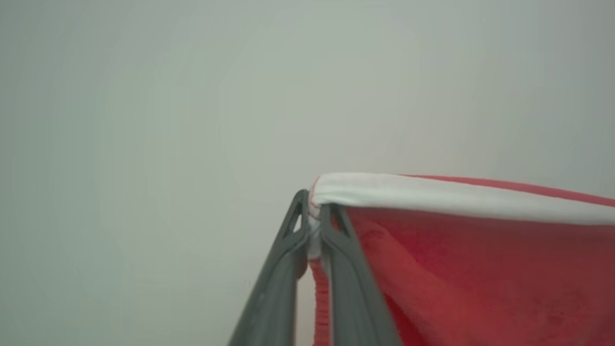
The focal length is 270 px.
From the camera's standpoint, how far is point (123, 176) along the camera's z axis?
0.850 ft

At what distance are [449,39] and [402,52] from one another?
2.81 inches

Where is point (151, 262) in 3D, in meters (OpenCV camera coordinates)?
(-0.151, 0.087, 0.252)

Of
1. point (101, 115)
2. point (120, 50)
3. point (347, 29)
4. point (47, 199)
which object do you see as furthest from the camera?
point (347, 29)

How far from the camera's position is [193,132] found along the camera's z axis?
29.0 centimetres

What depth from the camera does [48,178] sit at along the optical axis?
0.241 metres

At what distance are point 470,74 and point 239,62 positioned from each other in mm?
336

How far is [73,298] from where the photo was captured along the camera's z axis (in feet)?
0.754

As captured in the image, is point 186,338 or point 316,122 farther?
point 316,122

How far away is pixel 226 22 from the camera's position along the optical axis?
1.025 feet

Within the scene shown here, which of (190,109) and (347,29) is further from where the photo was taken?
(347,29)

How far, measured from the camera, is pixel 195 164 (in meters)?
0.281

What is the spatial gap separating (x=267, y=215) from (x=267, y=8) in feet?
0.828

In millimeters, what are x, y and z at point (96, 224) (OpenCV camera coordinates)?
(-198, 49, 245)

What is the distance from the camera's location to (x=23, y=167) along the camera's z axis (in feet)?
0.777

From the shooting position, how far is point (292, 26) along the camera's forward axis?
13.54 inches

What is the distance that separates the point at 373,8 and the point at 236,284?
0.389 meters

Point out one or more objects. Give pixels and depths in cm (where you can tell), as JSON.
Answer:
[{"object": "red cloth garment", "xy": [508, 278]}, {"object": "pale plain wall", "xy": [124, 91], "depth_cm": 28.0}]
